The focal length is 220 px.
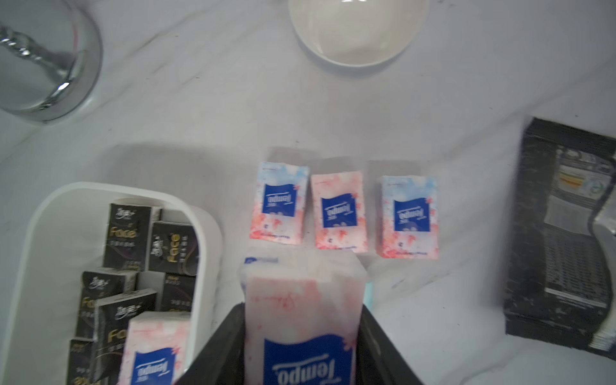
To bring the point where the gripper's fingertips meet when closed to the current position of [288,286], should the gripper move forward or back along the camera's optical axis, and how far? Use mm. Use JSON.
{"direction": "back", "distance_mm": 20}

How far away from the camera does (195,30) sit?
26.5 cm

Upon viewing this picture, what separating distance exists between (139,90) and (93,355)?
263 mm

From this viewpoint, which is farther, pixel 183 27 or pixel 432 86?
pixel 183 27

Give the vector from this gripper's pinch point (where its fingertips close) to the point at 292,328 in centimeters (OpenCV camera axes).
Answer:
(-0.4, -0.6, -1.9)

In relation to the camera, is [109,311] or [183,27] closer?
[109,311]

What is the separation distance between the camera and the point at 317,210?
8.41 inches

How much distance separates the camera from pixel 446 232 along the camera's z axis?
229 millimetres

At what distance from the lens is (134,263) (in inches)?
8.83

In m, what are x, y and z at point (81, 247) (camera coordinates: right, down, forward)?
(-0.245, 0.057, 0.239)

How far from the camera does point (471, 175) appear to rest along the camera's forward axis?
0.232m

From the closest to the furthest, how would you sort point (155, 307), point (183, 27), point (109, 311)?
point (109, 311), point (155, 307), point (183, 27)

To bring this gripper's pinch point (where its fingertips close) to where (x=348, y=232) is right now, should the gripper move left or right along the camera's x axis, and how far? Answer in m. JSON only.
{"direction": "right", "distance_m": 0.045}

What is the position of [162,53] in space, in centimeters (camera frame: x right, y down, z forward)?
(-17.0, -16.0, 26.5)

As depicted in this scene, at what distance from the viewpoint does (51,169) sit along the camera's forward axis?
26.3cm

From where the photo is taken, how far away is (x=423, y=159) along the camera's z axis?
23.6cm

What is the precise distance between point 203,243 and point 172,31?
0.830ft

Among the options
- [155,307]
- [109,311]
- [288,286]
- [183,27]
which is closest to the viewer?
[288,286]

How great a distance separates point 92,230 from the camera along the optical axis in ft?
0.821

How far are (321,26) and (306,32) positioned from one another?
19 mm

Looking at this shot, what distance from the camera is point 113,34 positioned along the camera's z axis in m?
0.268

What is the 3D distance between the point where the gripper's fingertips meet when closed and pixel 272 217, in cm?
12.3

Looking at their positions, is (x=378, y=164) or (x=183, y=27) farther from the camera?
(x=183, y=27)

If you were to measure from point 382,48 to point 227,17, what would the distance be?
0.622ft

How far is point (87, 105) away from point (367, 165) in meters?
0.346

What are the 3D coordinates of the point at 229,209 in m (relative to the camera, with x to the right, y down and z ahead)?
(-0.081, 0.018, 0.245)
